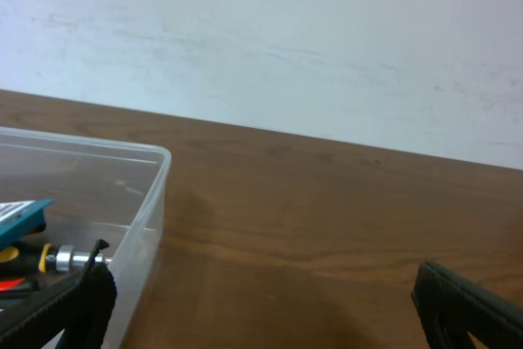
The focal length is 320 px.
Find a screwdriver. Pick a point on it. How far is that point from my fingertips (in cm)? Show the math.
Where the fingertips would meet: pixel (260, 288), depth ≈ 9.5 cm
Screwdriver: pixel (26, 258), depth ≈ 25.8 cm
Ahead = object depth − fingertip depth = 25.8 − 9.5 = 16.3 cm
Right of the fingertips ≈ -19.5 cm
Down from the fingertips ≈ 3.6 cm
Total distance = √(ahead² + right² + down²) = √(16.3² + (-19.5)² + 3.6²) = 25.7 cm
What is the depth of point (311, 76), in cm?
54.5
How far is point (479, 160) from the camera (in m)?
0.617
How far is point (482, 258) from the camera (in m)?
0.379
